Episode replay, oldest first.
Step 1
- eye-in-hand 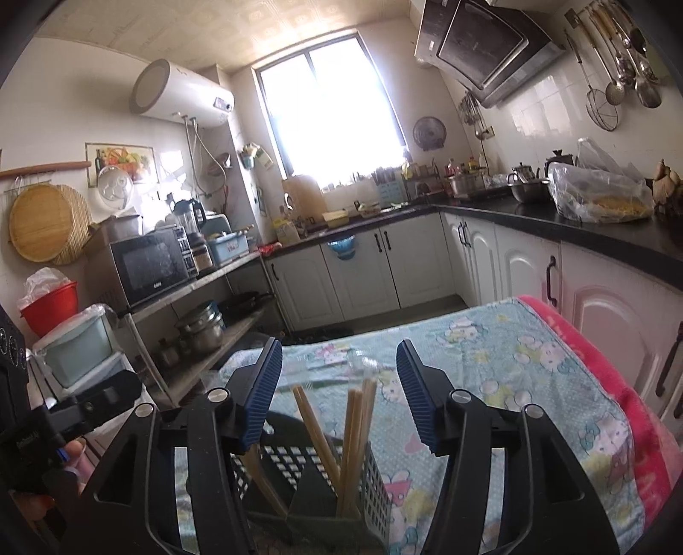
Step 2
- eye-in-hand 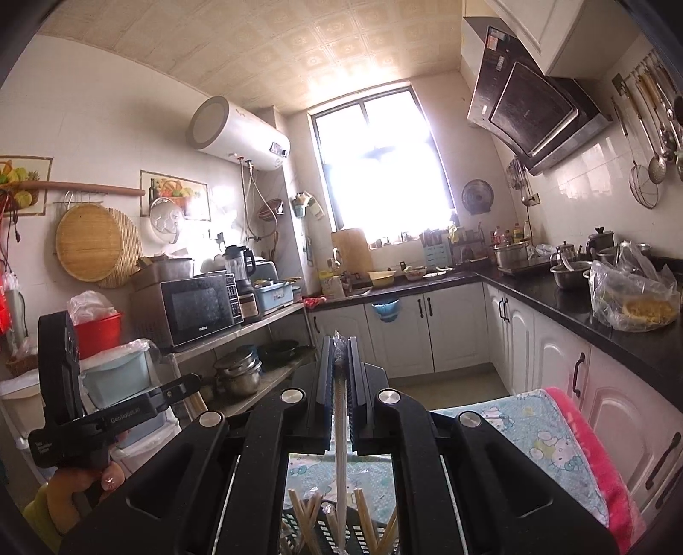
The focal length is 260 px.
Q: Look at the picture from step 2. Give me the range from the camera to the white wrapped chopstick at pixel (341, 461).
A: Seen from the camera, the white wrapped chopstick at pixel (341, 461) lies at a depth of 4.1 in.
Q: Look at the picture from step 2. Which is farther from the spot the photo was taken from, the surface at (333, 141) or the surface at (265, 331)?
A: Of the surface at (333, 141) and the surface at (265, 331), the more distant from the viewpoint is the surface at (333, 141).
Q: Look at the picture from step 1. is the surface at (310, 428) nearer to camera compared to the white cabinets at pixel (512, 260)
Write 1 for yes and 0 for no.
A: 1
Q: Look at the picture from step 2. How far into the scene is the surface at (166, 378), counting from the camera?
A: The distance between the camera and the surface at (166, 378) comes out to 32.9 in.
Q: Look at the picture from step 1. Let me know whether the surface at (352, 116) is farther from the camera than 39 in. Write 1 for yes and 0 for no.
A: 1
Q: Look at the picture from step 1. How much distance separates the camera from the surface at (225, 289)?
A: Seen from the camera, the surface at (225, 289) lies at a depth of 74.5 in.
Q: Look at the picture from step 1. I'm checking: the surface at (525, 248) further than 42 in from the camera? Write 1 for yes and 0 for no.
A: 0
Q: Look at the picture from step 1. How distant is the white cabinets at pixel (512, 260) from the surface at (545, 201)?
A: The direct distance between the surface at (545, 201) and the white cabinets at pixel (512, 260) works out to 8.8 in.
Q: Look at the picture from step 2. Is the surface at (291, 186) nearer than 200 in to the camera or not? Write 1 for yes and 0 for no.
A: 1
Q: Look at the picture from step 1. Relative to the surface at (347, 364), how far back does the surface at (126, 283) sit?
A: The surface at (126, 283) is farther from the camera than the surface at (347, 364) by 9.0 in.
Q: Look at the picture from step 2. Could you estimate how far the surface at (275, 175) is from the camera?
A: The camera is separated from the surface at (275, 175) by 84.9 in.
